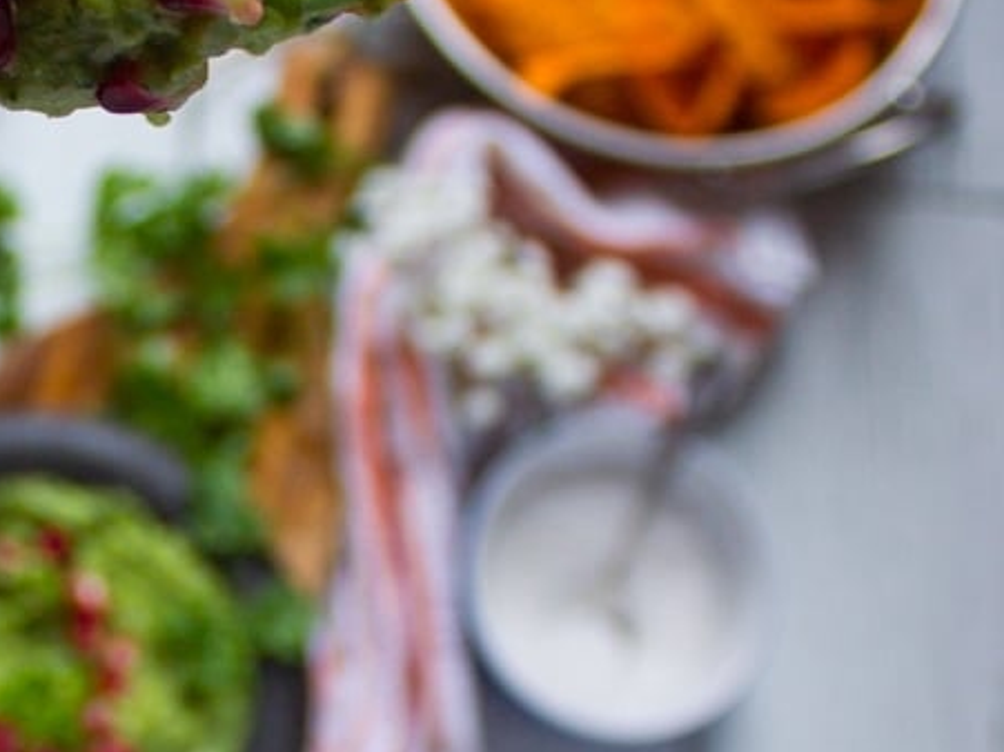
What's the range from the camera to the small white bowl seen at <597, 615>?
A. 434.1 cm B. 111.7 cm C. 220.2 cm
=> B. 111.7 cm
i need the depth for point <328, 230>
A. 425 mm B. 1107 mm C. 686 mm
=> B. 1107 mm
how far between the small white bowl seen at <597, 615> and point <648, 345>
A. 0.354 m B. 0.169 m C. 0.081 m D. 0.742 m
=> C. 0.081 m
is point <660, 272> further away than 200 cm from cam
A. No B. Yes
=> A. No
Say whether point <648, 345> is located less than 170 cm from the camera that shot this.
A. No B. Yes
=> B. Yes
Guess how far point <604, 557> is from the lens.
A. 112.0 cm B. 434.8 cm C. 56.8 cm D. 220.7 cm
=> A. 112.0 cm
